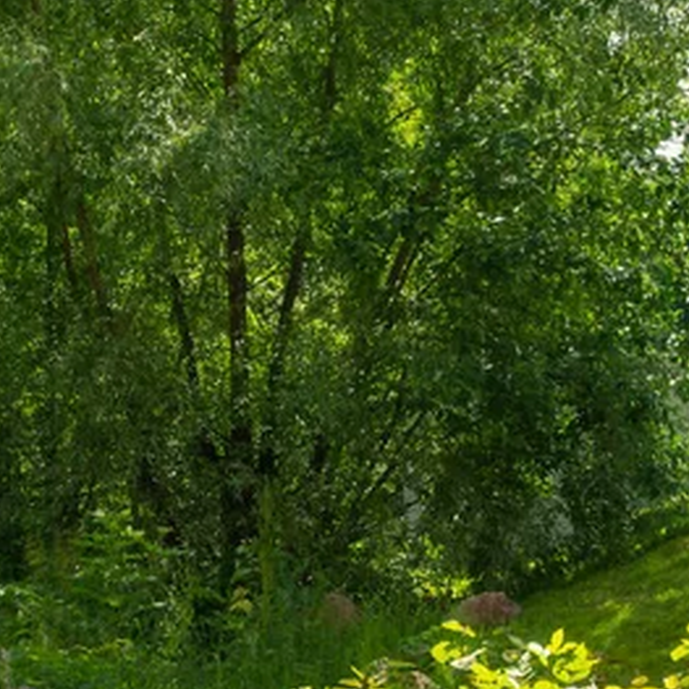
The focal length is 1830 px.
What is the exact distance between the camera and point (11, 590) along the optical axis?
33.5 ft

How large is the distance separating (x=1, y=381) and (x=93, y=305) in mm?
1449

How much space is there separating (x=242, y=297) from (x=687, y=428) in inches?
138

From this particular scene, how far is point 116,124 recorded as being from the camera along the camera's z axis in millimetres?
12527

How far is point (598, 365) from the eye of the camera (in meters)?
13.0

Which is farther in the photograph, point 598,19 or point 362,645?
point 598,19

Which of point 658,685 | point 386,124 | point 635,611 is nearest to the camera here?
point 658,685

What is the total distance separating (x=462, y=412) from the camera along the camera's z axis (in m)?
12.8

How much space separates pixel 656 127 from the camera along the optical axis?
1350 centimetres

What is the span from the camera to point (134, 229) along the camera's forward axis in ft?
42.4

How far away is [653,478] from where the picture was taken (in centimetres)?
1324

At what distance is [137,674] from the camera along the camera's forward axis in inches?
361

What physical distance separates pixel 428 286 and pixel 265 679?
4350 mm

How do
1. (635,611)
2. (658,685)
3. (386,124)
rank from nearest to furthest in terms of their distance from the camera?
(658,685)
(635,611)
(386,124)

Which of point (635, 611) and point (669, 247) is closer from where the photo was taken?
point (635, 611)

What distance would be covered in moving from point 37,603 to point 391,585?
356 centimetres

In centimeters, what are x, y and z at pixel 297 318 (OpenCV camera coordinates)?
(-35, -19, 1343)

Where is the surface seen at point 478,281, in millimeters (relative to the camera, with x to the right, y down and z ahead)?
(927, -437, 12863)

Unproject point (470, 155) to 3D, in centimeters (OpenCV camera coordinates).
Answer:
(87, -132, 1292)

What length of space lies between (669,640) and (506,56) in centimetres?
458

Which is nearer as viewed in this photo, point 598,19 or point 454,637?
point 454,637

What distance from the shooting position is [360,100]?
44.0 ft

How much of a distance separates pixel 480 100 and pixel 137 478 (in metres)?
3.61
